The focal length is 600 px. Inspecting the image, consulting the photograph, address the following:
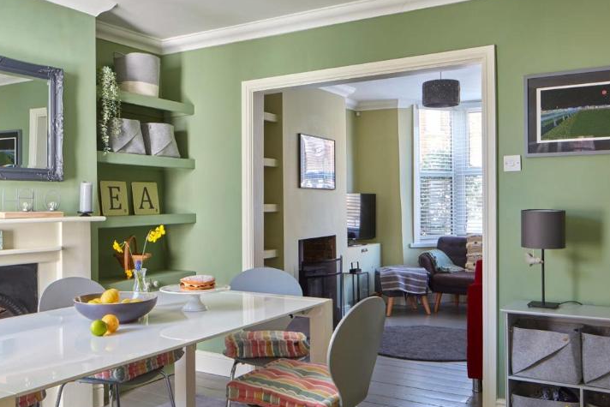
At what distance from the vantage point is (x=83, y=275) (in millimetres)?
3644

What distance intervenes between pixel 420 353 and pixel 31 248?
3232 millimetres

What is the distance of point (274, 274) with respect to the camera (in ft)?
10.9

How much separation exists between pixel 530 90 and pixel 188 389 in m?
2.57

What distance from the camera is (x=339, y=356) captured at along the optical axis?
2144 mm

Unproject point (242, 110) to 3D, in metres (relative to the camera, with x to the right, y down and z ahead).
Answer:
(-0.48, -0.71, 4.49)

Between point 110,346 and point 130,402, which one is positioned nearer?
point 110,346

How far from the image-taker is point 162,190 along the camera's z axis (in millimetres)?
4901

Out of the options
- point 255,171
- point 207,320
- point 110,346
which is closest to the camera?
point 110,346

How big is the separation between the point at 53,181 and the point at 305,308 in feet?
6.17

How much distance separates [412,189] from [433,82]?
2.23 meters

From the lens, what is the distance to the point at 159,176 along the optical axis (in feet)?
16.0

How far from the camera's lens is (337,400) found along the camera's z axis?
2.29 m

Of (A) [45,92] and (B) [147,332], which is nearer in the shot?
(B) [147,332]

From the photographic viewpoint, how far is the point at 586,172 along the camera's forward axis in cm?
336

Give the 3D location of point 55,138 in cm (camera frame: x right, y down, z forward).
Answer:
(-151, -39, 353)

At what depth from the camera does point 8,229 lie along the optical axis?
3.24 m

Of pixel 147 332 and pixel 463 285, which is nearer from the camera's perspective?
pixel 147 332

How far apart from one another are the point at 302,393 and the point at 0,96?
2.33m

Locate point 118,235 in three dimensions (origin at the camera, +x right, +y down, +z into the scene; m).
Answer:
(-1.44, 0.24, 4.54)

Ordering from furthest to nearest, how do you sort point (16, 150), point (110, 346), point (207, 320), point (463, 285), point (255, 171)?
point (463, 285)
point (255, 171)
point (16, 150)
point (207, 320)
point (110, 346)

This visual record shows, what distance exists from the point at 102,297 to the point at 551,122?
2.57m

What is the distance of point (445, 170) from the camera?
8054mm
